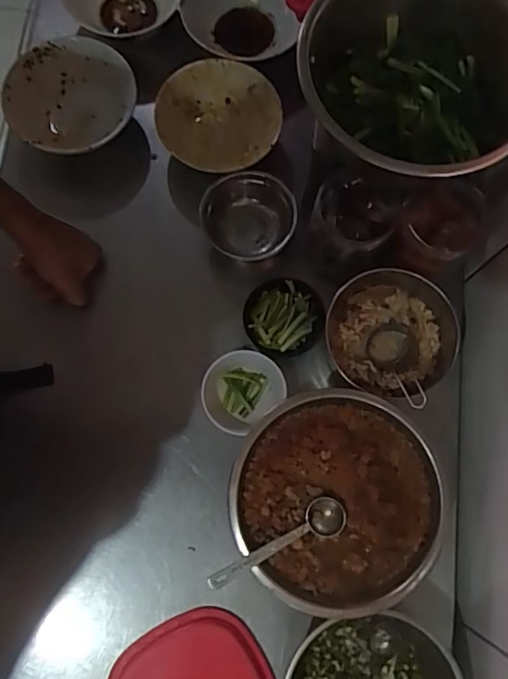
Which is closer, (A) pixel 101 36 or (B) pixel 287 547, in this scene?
(B) pixel 287 547

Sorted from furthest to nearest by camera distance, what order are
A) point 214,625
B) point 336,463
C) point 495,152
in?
point 214,625, point 336,463, point 495,152

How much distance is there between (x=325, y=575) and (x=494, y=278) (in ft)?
1.185

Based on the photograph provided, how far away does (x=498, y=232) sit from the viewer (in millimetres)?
610

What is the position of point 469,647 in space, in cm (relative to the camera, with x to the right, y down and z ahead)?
(22.2, 31.7, 56.2)

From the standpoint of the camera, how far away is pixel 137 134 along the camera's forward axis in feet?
2.404

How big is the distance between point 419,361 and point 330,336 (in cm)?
10.5

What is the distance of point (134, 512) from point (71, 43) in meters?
0.584

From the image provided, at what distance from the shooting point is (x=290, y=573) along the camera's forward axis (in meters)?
0.542

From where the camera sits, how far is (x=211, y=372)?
633 mm

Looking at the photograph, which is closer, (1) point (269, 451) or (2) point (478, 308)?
(1) point (269, 451)

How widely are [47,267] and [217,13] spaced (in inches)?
18.19

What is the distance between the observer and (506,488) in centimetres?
61.6

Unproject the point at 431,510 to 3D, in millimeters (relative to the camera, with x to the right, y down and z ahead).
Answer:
(180, 173, 554)

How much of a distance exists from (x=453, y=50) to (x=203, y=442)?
49.2cm

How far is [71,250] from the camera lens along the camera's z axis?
63.5 cm

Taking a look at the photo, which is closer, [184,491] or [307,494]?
[307,494]

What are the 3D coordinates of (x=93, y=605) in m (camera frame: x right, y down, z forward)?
(-0.177, 0.294, 0.607)

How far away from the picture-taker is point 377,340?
2.118 feet

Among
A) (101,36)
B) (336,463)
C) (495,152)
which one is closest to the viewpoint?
(495,152)

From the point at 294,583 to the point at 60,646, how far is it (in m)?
0.274

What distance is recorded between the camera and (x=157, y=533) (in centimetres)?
62.4

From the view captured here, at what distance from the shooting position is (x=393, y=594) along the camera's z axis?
0.530m
